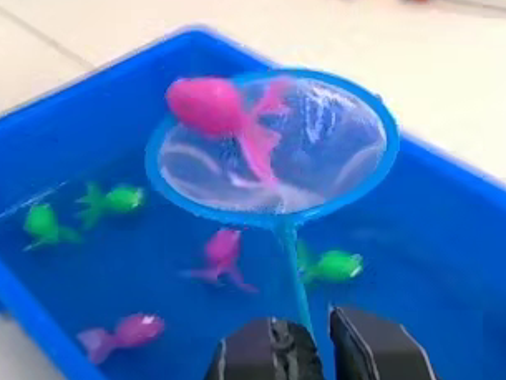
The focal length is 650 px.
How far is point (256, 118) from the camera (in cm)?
20.2
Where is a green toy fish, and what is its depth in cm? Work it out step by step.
Location: (121, 199)
Opposite edges: (80, 210), (134, 187)
Apparent size = sqrt((134 - 80)**2 + (210 - 187)**2) = 59 px
True size ~ 3.3 cm
Distance = focal length * true size / apparent size = 650 * 3.3 / 59 = 36.4 cm
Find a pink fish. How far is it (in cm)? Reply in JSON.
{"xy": [135, 329], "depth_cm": 30.0}
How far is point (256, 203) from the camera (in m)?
0.177
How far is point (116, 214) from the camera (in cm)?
36.0
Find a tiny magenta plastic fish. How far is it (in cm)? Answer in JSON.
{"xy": [224, 246], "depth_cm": 32.1}
